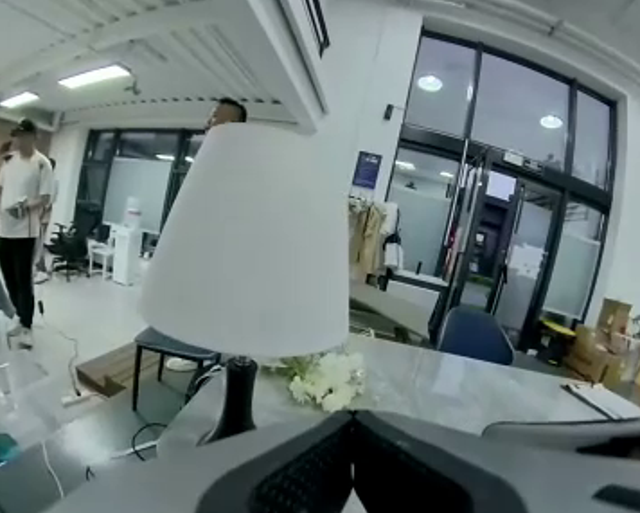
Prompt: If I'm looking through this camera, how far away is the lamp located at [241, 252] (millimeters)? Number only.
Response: 196

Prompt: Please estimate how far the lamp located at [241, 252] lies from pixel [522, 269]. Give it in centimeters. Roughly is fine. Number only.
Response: 412

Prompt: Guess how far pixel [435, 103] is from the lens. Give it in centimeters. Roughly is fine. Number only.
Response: 328

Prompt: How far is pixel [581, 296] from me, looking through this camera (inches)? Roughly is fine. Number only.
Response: 118

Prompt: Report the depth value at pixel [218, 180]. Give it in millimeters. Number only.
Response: 200

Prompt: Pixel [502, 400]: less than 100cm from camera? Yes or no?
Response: Yes

